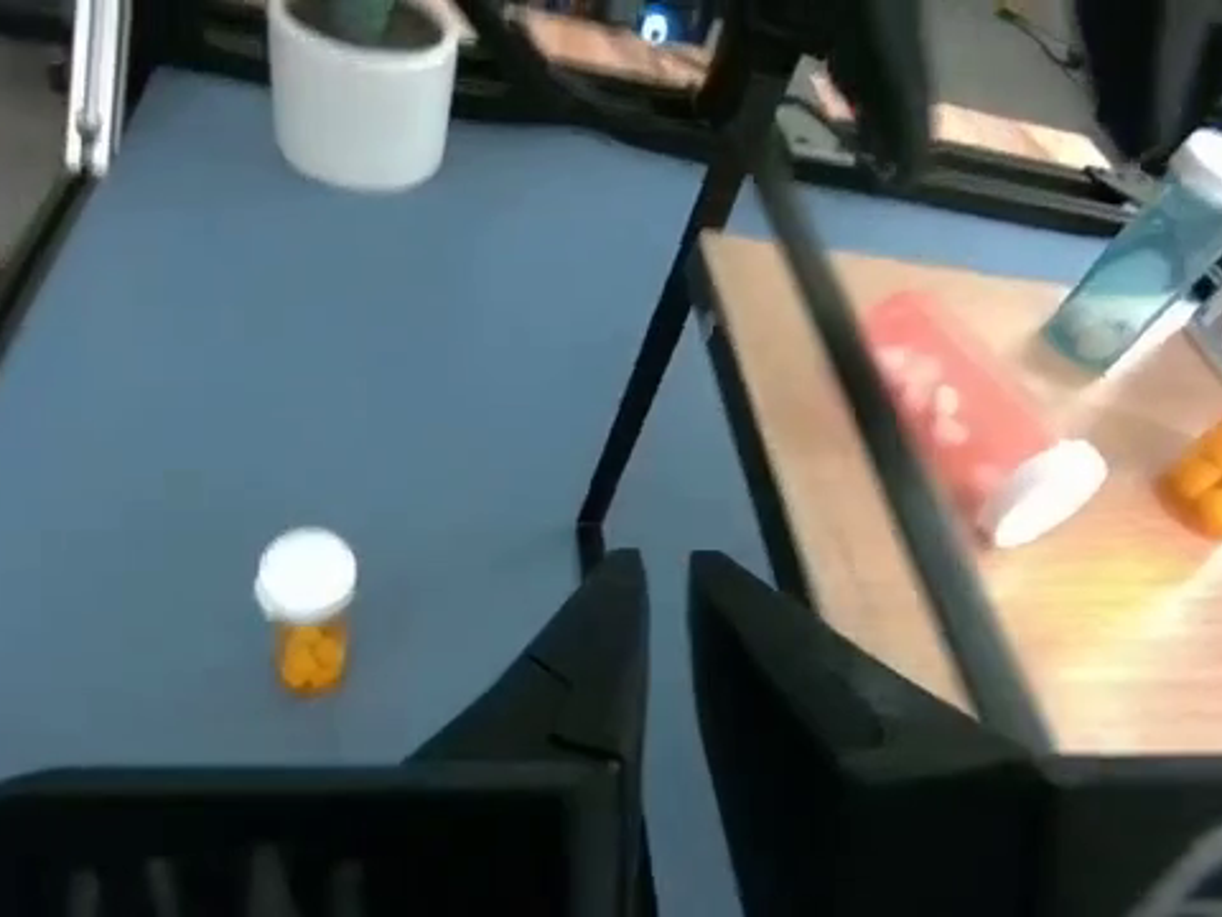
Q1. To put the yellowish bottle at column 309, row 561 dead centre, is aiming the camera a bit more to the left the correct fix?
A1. Yes.

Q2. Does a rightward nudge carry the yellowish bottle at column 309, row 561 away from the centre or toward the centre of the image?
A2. Toward the centre.

